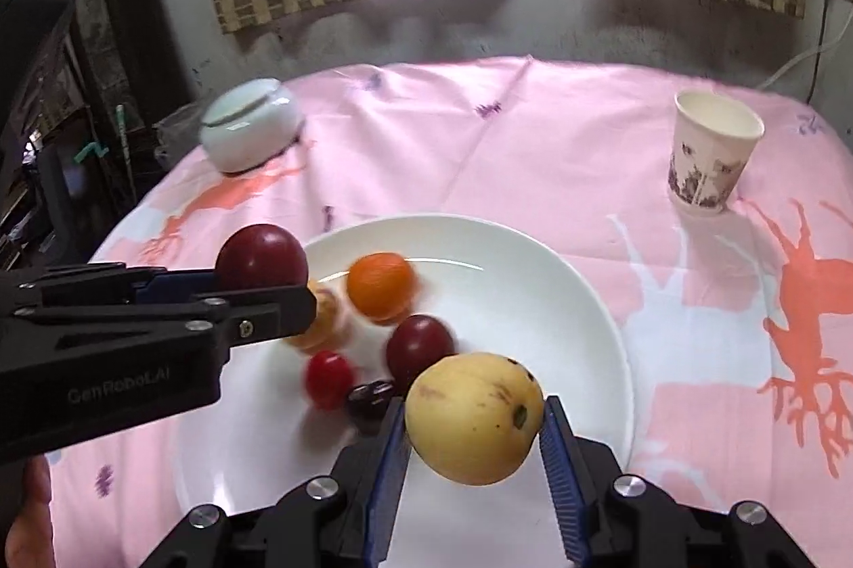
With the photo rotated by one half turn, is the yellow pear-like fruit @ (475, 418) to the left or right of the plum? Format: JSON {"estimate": "left"}
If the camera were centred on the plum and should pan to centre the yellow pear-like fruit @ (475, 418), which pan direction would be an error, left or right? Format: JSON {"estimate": "left"}
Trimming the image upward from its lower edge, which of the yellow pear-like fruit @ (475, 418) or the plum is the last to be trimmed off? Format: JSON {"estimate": "the plum"}
